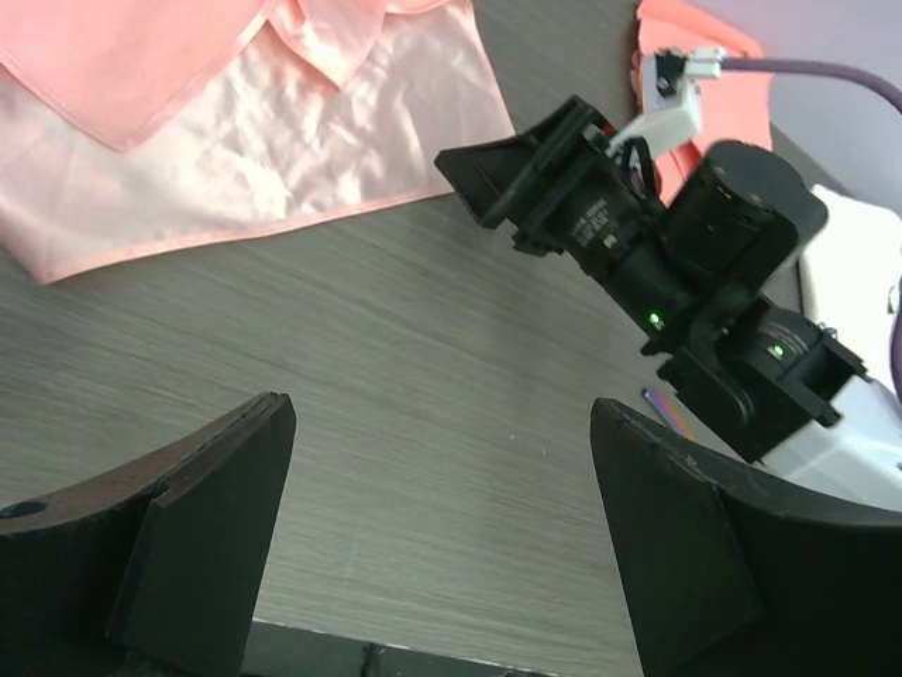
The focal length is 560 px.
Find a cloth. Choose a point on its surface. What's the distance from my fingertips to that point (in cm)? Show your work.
Where the fingertips would meet: at (439, 409), depth ~ 14.9 cm
Cloth: at (274, 151), depth ~ 40.3 cm
Forward = object depth - fingertip depth = 40.3 - 14.9 = 25.4 cm
Right of the fingertips ~ -12.7 cm
Down from the fingertips ~ -15.7 cm
Straight-line distance = sqrt(forward**2 + right**2 + down**2) = sqrt(25.4**2 + (-12.7)**2 + (-15.7)**2) = 32.4 cm
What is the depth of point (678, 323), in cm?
31.7
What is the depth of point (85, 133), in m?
0.347
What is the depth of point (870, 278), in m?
0.731
